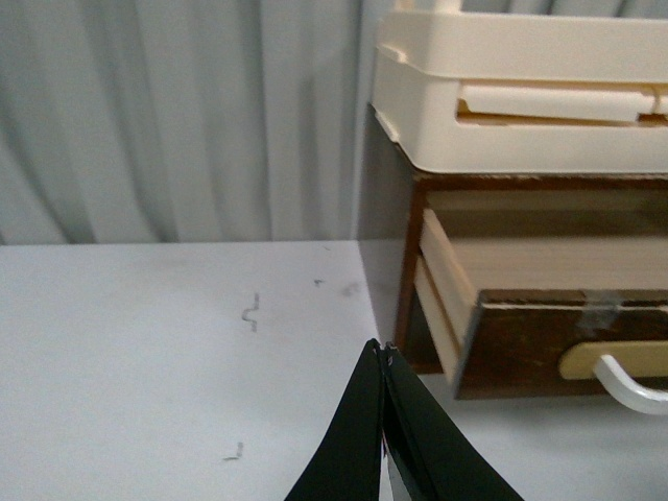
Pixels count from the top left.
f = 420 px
Please give distance of the surface at (78, 448) from the surface at (121, 82).
A. 0.282 m B. 0.415 m
Answer:
B. 0.415 m
How far from the surface at (467, 91) is the surface at (537, 323)?
A. 0.114 m B. 0.242 m C. 0.166 m
Answer:
C. 0.166 m
What is the true 3D distance from the surface at (610, 145) to the surface at (434, 98)?
A. 0.286 m B. 0.588 m C. 0.140 m D. 1.207 m
Answer:
C. 0.140 m
Which is the closer of the two, the surface at (537, 323) or the surface at (434, 98)?
A. the surface at (434, 98) B. the surface at (537, 323)
Answer:
B. the surface at (537, 323)
Find the depth of the surface at (610, 145).
A. 0.184 m B. 0.517 m C. 0.309 m
Answer:
C. 0.309 m
The surface at (154, 351) is how far from the camera?
A. 0.449 m B. 0.956 m
Answer:
A. 0.449 m
Roughly how much farther back than the surface at (78, 448) is the surface at (121, 82)?
A. 0.037 m B. 0.078 m C. 0.018 m D. 0.162 m
Answer:
D. 0.162 m
